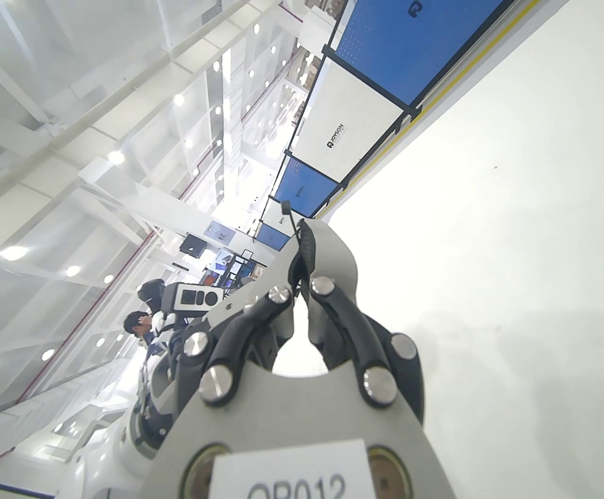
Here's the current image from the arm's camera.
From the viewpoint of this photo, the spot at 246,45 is 5.93 m away.
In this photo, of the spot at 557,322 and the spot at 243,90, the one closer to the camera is the spot at 557,322.
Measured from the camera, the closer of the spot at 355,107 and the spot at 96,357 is the spot at 355,107.
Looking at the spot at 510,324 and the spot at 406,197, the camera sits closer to the spot at 510,324.
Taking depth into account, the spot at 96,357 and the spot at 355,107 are 9.29 m apart.
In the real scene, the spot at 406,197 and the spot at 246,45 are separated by 7.94 m, point to point.
